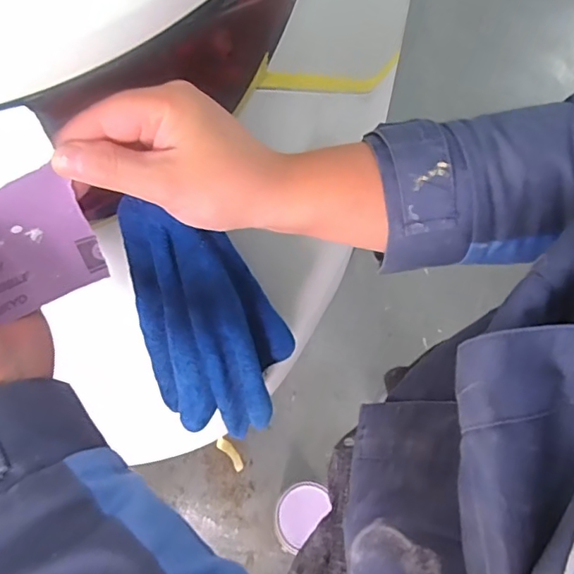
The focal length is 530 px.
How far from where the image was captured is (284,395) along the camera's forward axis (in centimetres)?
126.0

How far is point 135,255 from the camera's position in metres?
0.348

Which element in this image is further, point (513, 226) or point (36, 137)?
point (513, 226)

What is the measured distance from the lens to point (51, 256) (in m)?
0.310

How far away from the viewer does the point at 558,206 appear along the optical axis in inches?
11.79

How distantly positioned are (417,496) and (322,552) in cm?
23.2

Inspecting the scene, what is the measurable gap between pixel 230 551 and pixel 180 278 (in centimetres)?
97.8

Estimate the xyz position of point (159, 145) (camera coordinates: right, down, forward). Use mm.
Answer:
(-67, -75, 276)

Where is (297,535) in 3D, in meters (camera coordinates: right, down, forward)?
(0.023, 0.481, 1.082)

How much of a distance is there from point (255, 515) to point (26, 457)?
1.002 meters

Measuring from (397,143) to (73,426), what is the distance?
9.07 inches

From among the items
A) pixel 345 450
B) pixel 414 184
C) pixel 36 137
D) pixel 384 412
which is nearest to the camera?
pixel 36 137

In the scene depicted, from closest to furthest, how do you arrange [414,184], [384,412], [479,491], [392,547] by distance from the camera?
[479,491], [414,184], [392,547], [384,412]

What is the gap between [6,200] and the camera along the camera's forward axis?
27.8cm

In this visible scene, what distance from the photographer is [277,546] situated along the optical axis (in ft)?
3.778

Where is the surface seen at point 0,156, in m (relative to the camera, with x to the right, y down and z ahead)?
(-0.140, -0.065, 0.260)

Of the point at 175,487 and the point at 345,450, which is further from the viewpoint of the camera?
the point at 175,487

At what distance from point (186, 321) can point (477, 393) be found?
230 mm

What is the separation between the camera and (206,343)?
43.0cm

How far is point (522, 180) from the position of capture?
293 millimetres

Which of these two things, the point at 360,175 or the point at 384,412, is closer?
the point at 360,175

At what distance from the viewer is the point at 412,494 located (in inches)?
12.99
